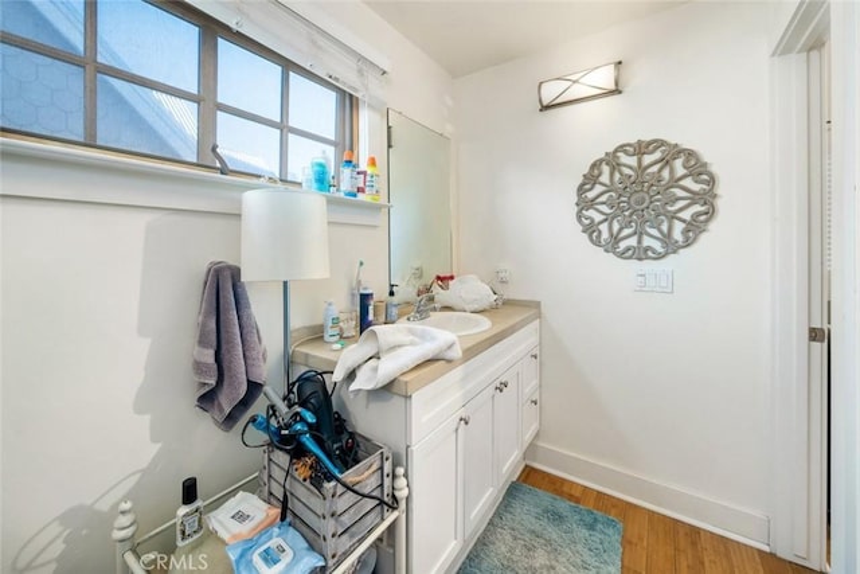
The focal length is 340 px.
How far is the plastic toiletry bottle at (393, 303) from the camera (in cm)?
158.5
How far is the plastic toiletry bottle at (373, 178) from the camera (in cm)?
153.3
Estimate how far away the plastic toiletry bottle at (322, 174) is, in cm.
130.4
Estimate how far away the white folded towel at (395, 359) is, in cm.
100.7
